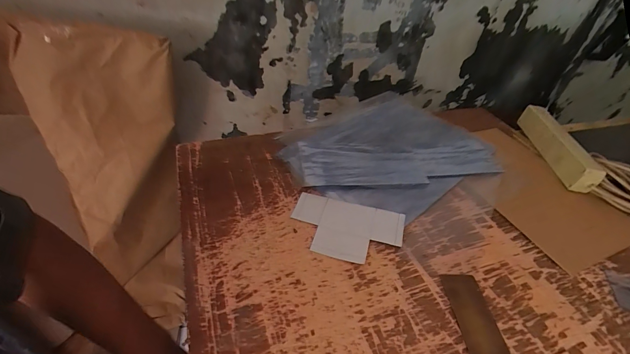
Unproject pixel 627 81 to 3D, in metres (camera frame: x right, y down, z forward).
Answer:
(1.630, -0.500, 1.572)

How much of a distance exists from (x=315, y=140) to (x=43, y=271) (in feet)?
1.47

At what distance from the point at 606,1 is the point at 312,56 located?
3.886 ft

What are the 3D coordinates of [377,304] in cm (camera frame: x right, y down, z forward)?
(7.8, 15.9, 37.5)

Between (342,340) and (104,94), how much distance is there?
31.70 inches

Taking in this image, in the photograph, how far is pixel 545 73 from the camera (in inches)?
51.64

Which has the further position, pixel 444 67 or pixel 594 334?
pixel 444 67

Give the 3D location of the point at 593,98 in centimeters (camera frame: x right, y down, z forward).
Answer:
(147.6, -41.4, 159.3)

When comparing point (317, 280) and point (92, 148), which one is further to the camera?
point (92, 148)

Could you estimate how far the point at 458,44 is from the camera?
106.7 cm

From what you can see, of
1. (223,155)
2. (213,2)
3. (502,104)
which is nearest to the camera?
(223,155)

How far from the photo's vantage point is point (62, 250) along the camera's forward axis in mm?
395

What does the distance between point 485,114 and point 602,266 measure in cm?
45.2

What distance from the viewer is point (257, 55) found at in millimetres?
876

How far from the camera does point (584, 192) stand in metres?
0.57

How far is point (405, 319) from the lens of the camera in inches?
14.36

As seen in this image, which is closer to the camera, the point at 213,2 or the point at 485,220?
the point at 485,220

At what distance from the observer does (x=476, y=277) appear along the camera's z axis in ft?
1.37

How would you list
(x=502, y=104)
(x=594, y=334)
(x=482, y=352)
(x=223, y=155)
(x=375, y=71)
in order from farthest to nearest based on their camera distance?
1. (x=502, y=104)
2. (x=375, y=71)
3. (x=223, y=155)
4. (x=594, y=334)
5. (x=482, y=352)

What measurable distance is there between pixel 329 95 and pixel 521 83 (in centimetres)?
91.3

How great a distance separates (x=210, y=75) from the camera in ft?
3.08

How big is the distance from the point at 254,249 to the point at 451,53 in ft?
3.40

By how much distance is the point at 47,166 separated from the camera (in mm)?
802
